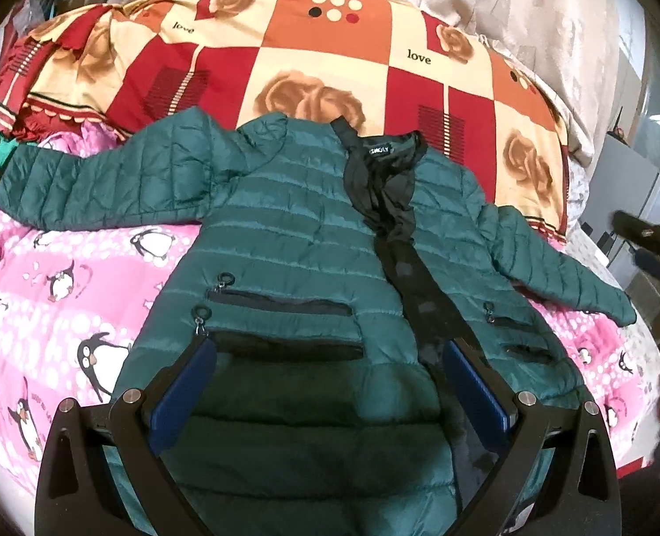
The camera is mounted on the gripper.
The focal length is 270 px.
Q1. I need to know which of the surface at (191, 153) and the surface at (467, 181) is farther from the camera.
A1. surface at (467, 181)

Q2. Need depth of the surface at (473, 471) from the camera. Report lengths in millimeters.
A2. 113

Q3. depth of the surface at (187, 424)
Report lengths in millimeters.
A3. 110

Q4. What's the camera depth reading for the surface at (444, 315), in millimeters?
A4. 231

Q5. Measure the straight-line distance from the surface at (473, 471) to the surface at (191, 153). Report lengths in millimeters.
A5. 405

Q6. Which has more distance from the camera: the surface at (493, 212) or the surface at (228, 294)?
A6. surface at (493, 212)

